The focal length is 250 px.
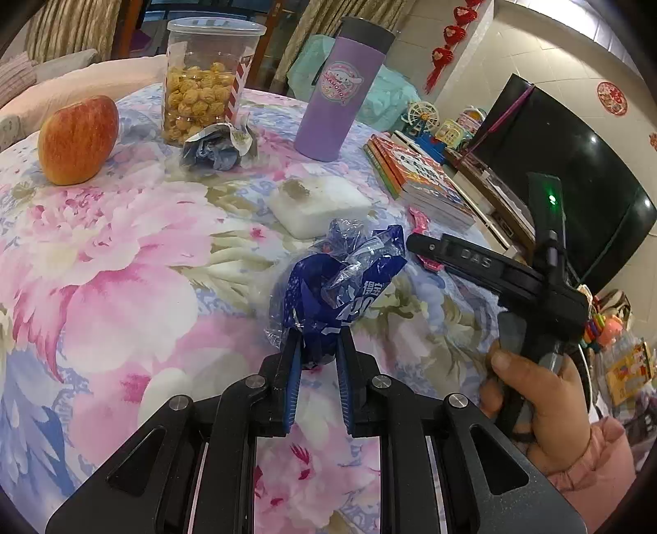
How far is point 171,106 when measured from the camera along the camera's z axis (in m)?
0.19

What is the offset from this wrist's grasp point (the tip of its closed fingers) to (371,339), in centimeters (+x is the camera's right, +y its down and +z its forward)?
(3.6, 0.9, 2.5)

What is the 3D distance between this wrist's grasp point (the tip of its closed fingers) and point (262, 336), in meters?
0.03

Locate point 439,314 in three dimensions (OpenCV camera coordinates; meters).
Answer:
(0.106, 0.038, 0.196)

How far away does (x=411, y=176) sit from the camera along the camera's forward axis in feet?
1.04

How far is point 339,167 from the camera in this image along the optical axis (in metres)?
0.30

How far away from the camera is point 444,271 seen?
24.7cm

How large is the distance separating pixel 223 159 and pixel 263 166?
0.159 ft

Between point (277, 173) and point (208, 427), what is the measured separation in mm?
237

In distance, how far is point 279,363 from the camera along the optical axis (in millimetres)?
89

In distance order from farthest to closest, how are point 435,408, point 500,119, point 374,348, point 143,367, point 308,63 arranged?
point 308,63, point 500,119, point 374,348, point 143,367, point 435,408

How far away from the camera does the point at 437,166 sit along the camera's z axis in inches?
16.66

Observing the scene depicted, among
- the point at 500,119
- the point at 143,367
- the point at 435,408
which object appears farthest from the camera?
the point at 500,119

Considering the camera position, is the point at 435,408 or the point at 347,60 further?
the point at 347,60

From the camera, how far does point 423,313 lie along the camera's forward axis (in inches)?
7.45

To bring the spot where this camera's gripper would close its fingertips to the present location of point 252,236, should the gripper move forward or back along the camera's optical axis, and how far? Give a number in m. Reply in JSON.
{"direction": "forward", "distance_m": 0.044}

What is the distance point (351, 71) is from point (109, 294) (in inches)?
11.87

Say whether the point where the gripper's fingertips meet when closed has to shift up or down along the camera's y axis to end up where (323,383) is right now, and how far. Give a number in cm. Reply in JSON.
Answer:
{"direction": "down", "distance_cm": 2.7}

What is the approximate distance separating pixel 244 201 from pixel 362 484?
22.0cm

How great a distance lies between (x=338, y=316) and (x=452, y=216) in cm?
30.9

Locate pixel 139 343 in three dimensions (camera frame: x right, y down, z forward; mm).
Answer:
(-91, 37, 104)

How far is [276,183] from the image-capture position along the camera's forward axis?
0.771 ft

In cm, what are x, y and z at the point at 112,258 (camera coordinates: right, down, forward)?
(-12.8, -0.7, 12.2)

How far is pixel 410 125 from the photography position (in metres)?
1.55

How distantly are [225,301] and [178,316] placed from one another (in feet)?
0.09

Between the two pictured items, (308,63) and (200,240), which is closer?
(200,240)

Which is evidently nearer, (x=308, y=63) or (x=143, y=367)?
(x=143, y=367)
